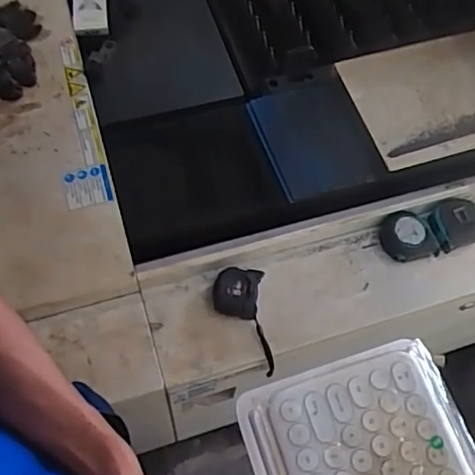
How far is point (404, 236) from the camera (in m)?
0.877
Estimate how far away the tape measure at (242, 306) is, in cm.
82.1
